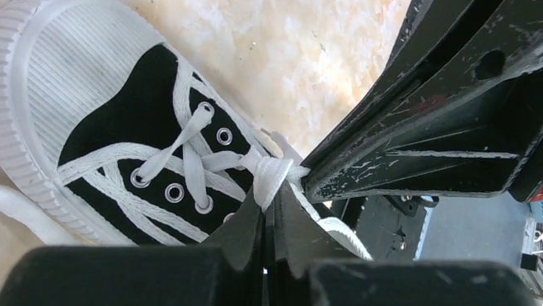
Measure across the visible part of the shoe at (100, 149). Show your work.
Physical size ≈ 9.1 cm
Edge pixels: (44, 211), (185, 59)
Apparent size = √((185 − 44)² + (211 − 59)²) = 207 px
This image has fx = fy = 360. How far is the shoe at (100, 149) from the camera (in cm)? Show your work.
Distance from the camera = focal length × physical size / apparent size = 360 × 9.1 / 207 = 15.8 cm
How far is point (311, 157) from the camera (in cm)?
14.5
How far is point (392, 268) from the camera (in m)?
0.033
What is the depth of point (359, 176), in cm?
14.2
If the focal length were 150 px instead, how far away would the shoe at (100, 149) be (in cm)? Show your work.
Distance from the camera = focal length × physical size / apparent size = 150 × 9.1 / 207 = 6.6 cm
